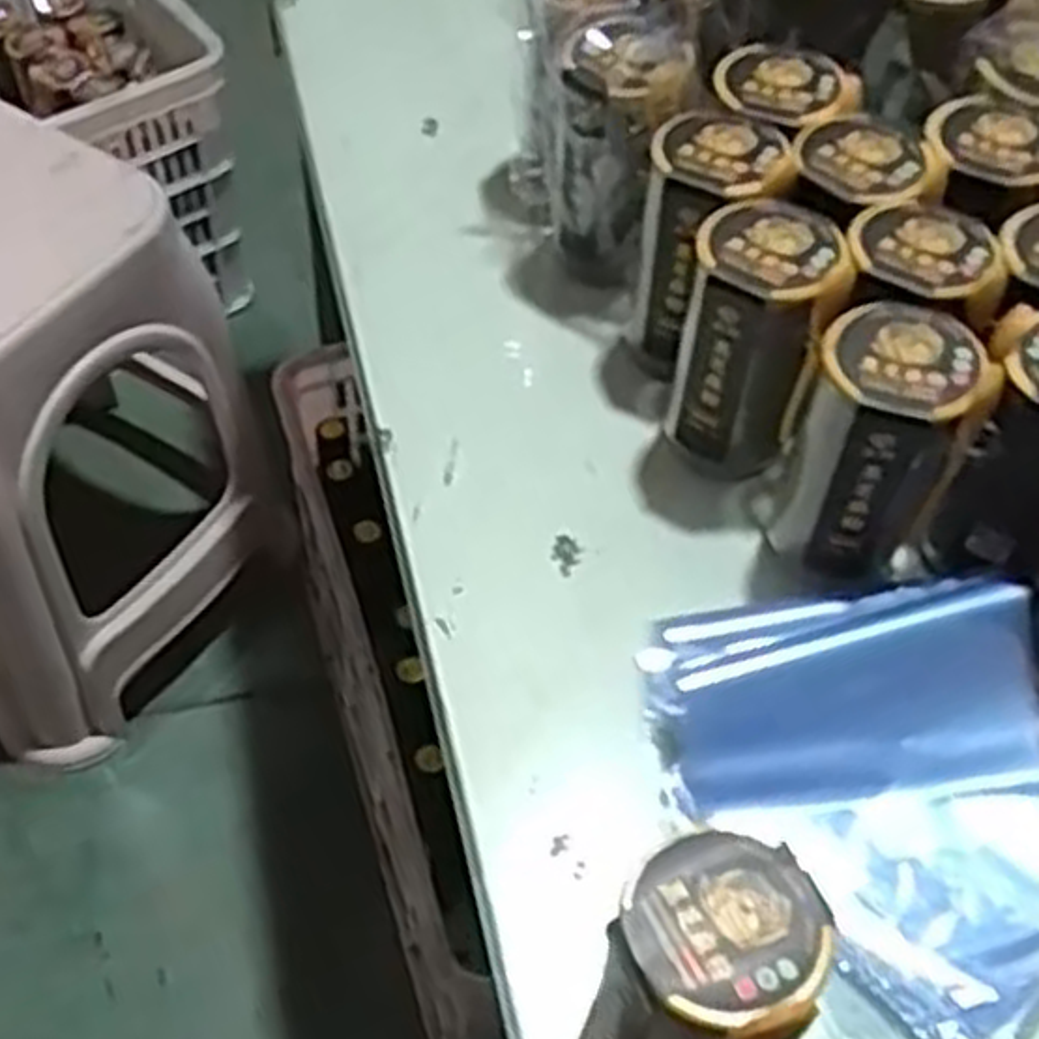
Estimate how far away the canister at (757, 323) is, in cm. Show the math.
Edges: (785, 200), (736, 480)
Physical span: about 14.2 cm
Apparent span = sqrt((785 - 736)^2 + (480 - 200)^2) = 284 px
Focal length: about 1300 px
Distance from the camera = focal length * physical span / apparent span = 1300 * 14.2 / 284 = 65.0 cm
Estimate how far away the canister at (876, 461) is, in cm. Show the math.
Edges: (941, 313), (818, 582)
Physical span: about 13.7 cm
Apparent span = sqrt((941 - 818)^2 + (582 - 313)^2) = 296 px
Distance from the camera = focal length * physical span / apparent span = 1300 * 13.7 / 296 = 60.2 cm
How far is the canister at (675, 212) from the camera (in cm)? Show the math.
Edges: (777, 127), (635, 356)
Physical span: about 14.3 cm
Apparent span = sqrt((777 - 635)^2 + (356 - 127)^2) = 269 px
Distance from the camera = focal length * physical span / apparent span = 1300 * 14.3 / 269 = 69.1 cm
